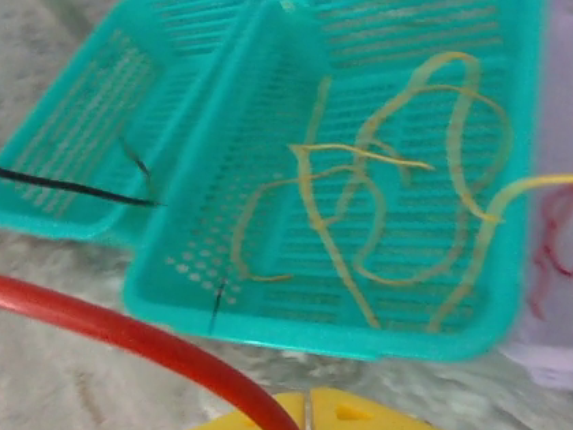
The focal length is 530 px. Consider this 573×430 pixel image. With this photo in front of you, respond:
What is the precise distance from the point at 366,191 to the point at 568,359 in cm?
23.7

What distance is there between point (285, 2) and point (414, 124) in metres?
0.174

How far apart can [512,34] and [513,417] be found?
31.6 centimetres

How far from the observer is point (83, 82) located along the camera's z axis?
65.5 cm

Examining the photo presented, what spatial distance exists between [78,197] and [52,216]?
39mm

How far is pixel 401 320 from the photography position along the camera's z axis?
14.62 inches

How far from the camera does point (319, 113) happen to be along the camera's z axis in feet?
1.767

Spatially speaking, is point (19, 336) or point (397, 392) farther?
point (19, 336)

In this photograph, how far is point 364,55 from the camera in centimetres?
52.8

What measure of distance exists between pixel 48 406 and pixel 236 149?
0.961ft

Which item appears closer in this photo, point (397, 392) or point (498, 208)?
point (498, 208)

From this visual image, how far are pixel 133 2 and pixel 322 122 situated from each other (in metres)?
0.332

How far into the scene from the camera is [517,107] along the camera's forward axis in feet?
0.989

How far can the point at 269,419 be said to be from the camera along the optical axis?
0.211ft

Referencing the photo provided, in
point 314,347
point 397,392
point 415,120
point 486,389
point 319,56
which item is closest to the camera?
point 314,347

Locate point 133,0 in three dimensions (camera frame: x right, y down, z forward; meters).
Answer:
(-0.196, -0.274, 0.685)

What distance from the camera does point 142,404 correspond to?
442 mm

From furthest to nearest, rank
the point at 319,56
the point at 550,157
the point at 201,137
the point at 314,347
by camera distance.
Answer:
1. the point at 319,56
2. the point at 201,137
3. the point at 550,157
4. the point at 314,347

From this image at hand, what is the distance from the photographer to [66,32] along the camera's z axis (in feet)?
2.790

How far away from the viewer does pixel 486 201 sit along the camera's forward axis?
1.281 ft

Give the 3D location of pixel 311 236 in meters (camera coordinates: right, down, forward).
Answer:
(0.022, 0.019, 0.454)

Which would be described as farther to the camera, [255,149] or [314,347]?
[255,149]

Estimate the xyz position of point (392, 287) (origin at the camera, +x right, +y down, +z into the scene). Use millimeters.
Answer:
(77, 53, 388)
